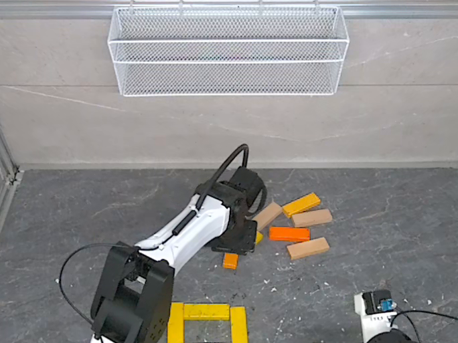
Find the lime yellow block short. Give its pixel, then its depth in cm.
(238, 315), 96.0 cm
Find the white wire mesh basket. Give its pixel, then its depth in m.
(153, 57), 0.898 m
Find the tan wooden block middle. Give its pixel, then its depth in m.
(314, 216), 1.127 m
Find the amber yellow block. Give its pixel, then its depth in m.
(307, 201), 1.158 m
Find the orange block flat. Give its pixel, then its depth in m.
(274, 233), 1.091 m
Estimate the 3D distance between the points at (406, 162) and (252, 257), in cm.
50.7
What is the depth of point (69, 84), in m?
1.079
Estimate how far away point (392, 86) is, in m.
1.091
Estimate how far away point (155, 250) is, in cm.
66.5
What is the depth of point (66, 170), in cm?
123.1
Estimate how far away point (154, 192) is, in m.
1.178
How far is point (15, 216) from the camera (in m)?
1.135
